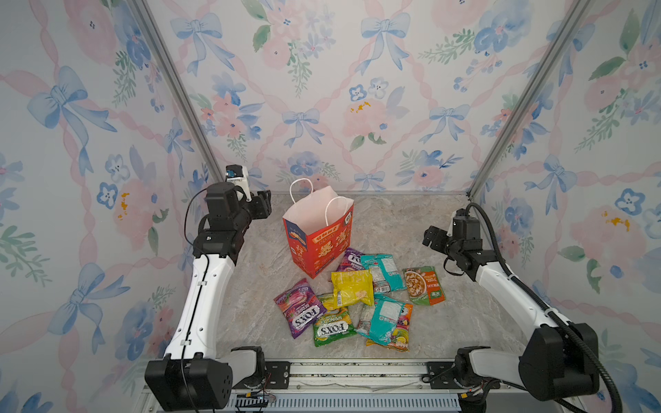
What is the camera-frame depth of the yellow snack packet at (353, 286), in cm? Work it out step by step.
Physical size ~ 10.8 cm
Edges: (352, 271), (354, 302)
Size in pixels = sqrt((354 - 352)**2 + (302 - 271)**2) = 31 px
Focal length ~ 260 px
Depth = focal length * physical size / size in pixels = 260 * 10.8 / 31 = 90.6 cm
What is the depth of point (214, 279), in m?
0.463
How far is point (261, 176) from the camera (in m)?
1.202
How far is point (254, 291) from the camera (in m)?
0.925
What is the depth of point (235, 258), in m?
0.524
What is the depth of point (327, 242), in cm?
84.1
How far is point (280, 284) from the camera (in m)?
0.939
